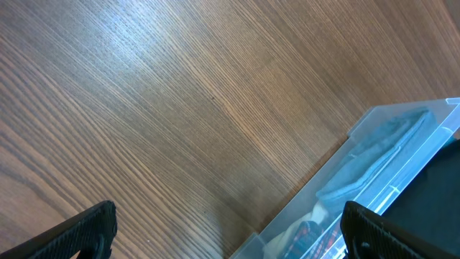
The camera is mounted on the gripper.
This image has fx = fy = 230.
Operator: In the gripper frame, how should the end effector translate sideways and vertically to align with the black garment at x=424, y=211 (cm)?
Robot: Shift 21.8 cm right and 12.4 cm down.
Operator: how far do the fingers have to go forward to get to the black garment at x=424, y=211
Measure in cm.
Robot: Roughly 12.3 cm ahead of the tips.
